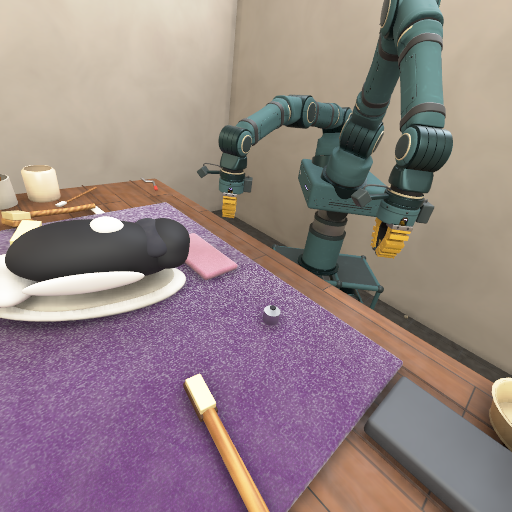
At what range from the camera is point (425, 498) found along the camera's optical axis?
0.412 meters

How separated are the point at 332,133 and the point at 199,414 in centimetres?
116.7

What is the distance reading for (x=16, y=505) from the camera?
0.337 m

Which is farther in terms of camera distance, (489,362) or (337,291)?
(489,362)

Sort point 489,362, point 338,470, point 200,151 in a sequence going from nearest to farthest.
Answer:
1. point 338,470
2. point 489,362
3. point 200,151

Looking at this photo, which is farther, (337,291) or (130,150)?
(130,150)

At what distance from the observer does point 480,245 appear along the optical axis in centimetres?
156.4

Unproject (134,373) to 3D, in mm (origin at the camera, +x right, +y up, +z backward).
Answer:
(-206, -199, -498)

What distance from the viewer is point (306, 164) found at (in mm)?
1241

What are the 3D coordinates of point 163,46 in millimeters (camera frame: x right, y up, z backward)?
(-644, 1458, -2046)

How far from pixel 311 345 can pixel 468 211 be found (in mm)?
1457

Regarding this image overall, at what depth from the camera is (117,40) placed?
1.852 meters

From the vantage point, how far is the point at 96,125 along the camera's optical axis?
198.2 cm

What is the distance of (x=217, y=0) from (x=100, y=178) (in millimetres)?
1560

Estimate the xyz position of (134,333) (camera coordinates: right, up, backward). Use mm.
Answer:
(-236, -151, -572)

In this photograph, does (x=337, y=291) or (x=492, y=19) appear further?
(x=492, y=19)

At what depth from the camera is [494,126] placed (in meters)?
1.395

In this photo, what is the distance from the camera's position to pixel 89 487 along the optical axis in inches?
14.13

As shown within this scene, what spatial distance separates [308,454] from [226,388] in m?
0.158

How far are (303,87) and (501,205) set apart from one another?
4.640ft

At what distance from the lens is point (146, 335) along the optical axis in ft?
1.875

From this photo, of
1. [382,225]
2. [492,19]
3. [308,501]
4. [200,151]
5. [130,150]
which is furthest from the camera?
[200,151]

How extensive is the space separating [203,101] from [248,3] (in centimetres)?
75.2
